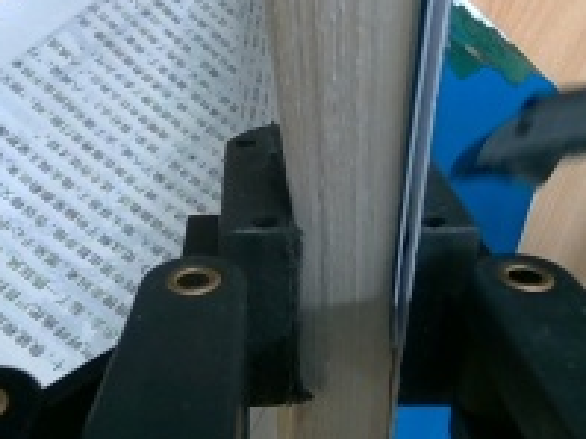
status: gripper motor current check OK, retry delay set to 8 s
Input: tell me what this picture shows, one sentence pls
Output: It's a close-up of black gripper jaws on either side of a pale wood-grain piece, with a printed sheet on the left and something blue on the right.
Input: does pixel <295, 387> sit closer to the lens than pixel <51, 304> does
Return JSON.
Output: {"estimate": true}
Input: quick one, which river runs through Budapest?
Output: The Danube
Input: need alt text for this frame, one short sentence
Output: A black gripper holds an upright wood-grain piece above a page of printed text.
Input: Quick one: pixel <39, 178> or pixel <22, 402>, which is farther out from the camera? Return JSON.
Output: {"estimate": "pixel <39, 178>"}
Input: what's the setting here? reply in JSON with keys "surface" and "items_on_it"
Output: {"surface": "light wood-toned tabletop", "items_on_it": ["sheet of printed text", "blue item with a green patch"]}
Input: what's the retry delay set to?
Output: The retry delay is set to 8 s.
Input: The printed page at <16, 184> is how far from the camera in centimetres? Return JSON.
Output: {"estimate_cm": 19.6}
